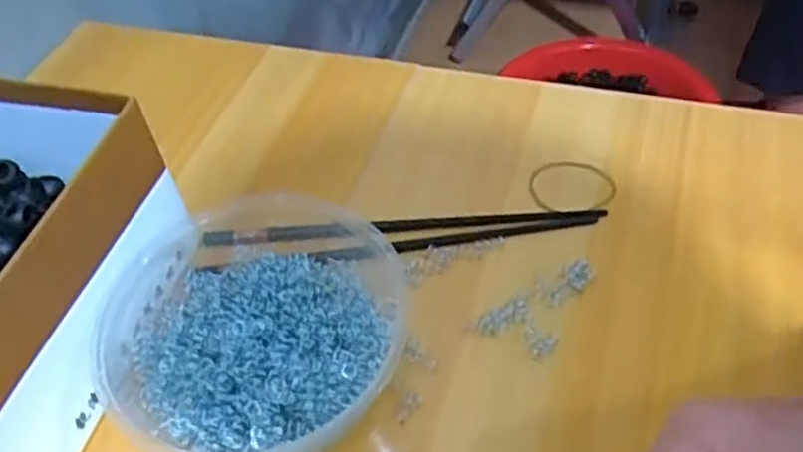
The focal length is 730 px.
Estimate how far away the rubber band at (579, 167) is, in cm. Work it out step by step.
Endpoints: (528, 188), (616, 183)
Real size: about 5.4 cm
Size in pixels = sqrt((616 - 528)^2 + (188 - 183)^2) = 88 px
Distance from the camera = focal length * real size / size in pixels = 730 * 5.4 / 88 = 44.8 cm
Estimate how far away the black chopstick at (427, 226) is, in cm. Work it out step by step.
Endpoints: (202, 239), (606, 211)
Real size: about 23.9 cm
Size in pixels = sqrt((606 - 202)^2 + (239 - 211)^2) = 405 px
Distance from the camera = focal length * real size / size in pixels = 730 * 23.9 / 405 = 43.1 cm
